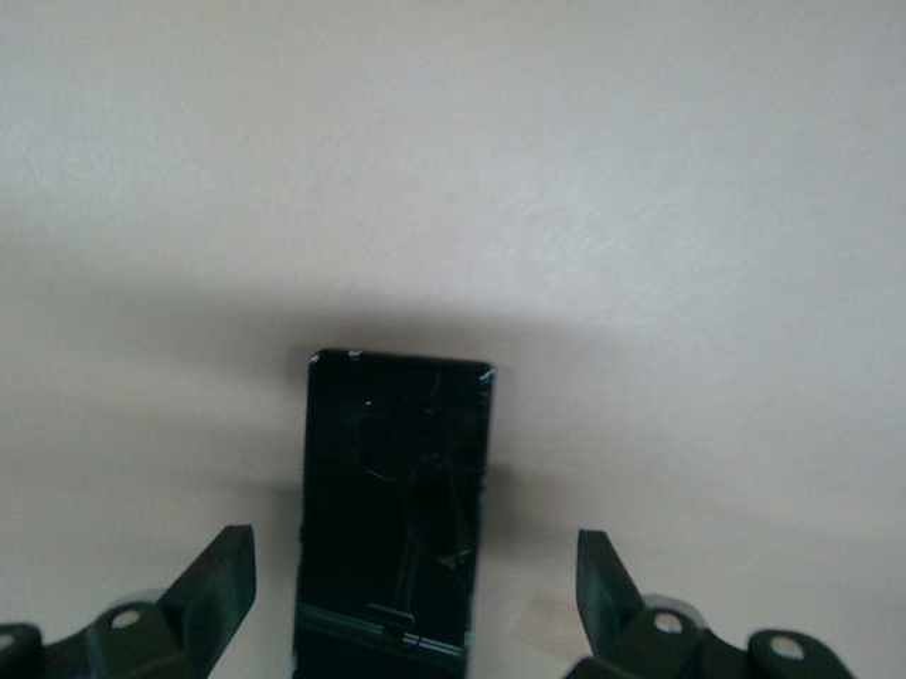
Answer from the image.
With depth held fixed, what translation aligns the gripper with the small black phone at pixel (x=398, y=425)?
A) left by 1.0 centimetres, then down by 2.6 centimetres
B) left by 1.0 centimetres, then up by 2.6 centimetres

B

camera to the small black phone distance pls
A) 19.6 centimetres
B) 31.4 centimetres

A

